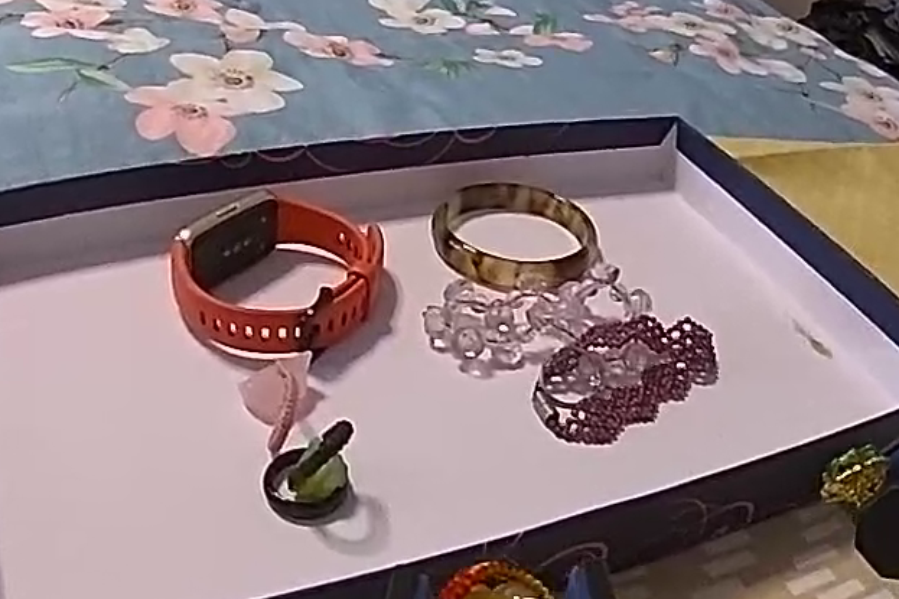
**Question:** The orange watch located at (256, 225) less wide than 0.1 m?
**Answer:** Yes.

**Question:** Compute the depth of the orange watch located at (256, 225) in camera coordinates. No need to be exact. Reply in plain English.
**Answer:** Maybe 0.29 m.

